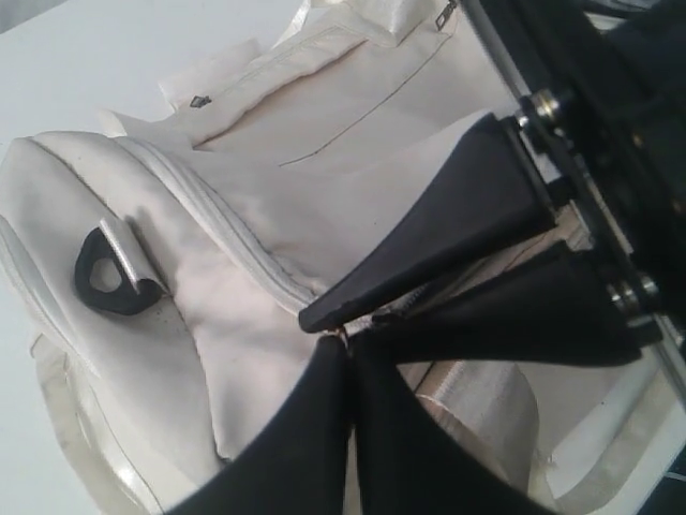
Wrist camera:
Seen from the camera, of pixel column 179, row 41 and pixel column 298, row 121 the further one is pixel column 179, row 41.
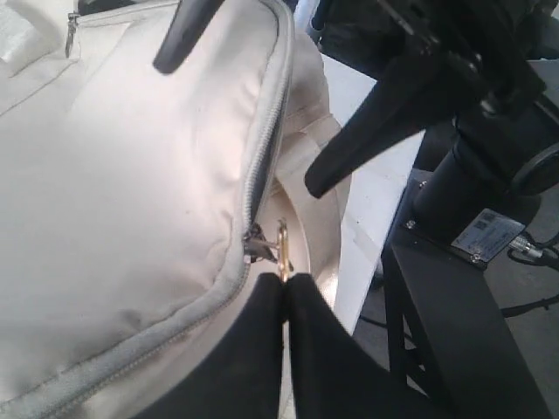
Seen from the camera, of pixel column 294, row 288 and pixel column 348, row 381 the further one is pixel column 294, row 288.
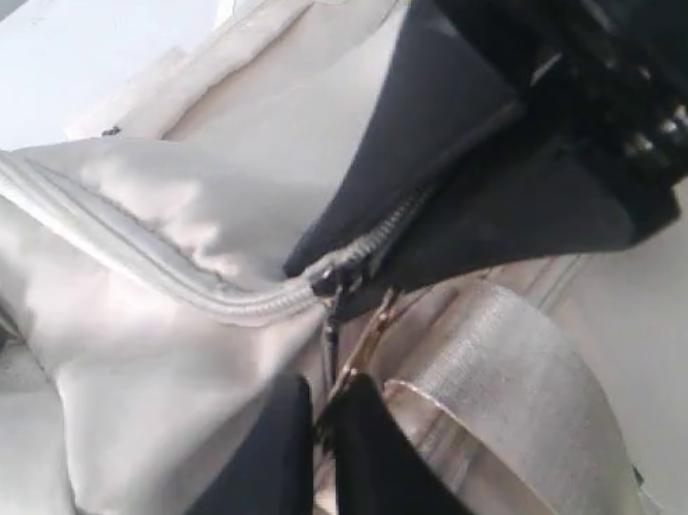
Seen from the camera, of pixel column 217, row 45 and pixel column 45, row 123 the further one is pixel column 45, row 123.
